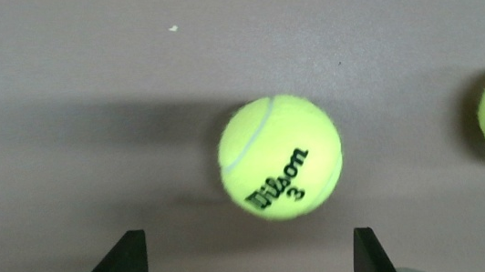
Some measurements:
[request] Teleop check: in the wrist view, should I jog up or down to line up with the yellow tennis ball at pixel <281, 157>, and how far?
Options: down by 36 mm | up by 36 mm
[reply] up by 36 mm
[request] how far till the fingertips are even with the yellow tennis ball at pixel <281, 157>
[reply] 8 mm
[request] Lateral shift needed to align the end effector with the yellow tennis ball at pixel <281, 157>?
[reply] right by 14 mm
